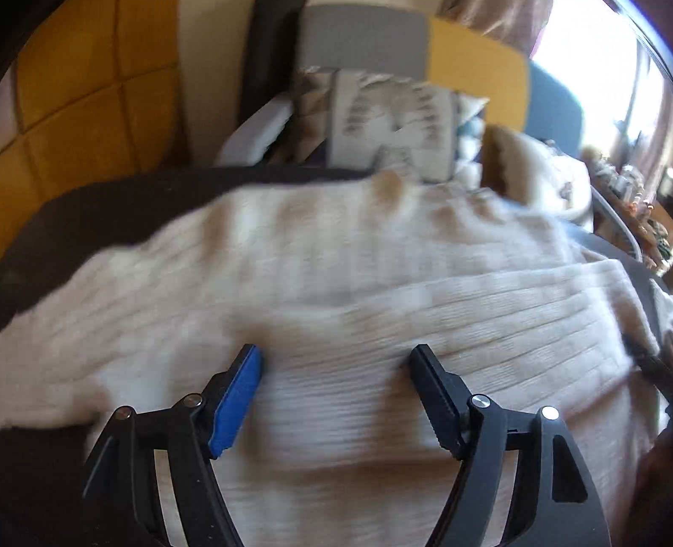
distance from camera to the surface at (x=432, y=381)?
A) 19.0 cm
B) 1.9 cm
C) 4.1 cm
D) 8.8 cm
D)

What depth does the camera see the surface at (x=298, y=412) at?
A) 22.0 cm
B) 10.3 cm
B)

Guess how far the surface at (x=210, y=368) is from the lens.
A) 30.4 cm
B) 18.3 cm
C) 11.1 cm
D) 6.7 cm
C)

